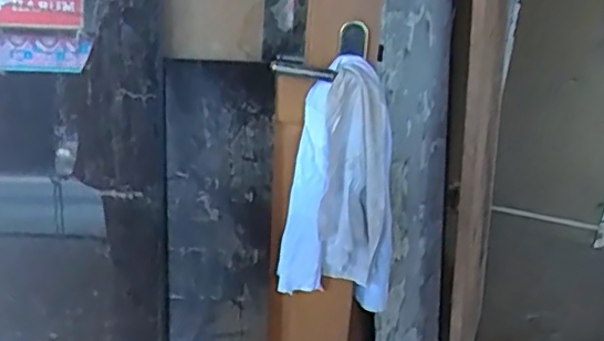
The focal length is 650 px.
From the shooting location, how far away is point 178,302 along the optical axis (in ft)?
3.565

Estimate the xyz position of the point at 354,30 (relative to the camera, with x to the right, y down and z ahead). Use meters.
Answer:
(0.079, -0.211, 0.974)

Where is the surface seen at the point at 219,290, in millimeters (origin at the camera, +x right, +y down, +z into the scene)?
(-138, 201, 1083)

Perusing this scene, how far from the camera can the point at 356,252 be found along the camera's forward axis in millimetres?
1041

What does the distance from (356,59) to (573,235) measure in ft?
4.743

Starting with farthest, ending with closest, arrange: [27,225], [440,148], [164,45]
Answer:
1. [440,148]
2. [27,225]
3. [164,45]

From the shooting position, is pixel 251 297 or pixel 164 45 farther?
pixel 251 297

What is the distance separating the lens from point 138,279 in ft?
3.505

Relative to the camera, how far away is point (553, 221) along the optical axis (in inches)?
81.06

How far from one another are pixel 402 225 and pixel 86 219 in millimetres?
664

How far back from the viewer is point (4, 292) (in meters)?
1.072

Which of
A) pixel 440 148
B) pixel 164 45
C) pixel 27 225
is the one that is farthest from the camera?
pixel 440 148

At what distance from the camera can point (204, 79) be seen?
96.9 cm

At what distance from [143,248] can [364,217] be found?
36.1 cm

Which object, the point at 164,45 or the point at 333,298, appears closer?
the point at 164,45

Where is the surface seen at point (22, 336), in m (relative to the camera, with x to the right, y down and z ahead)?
(-0.469, 0.278, 1.086)

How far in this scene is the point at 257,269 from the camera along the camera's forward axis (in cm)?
106.9

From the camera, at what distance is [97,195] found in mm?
1020

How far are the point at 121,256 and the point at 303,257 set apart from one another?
0.980 feet

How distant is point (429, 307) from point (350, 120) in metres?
0.789

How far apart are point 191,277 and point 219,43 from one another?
384 mm

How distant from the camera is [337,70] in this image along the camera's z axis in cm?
95.7

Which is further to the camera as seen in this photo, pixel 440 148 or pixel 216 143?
pixel 440 148
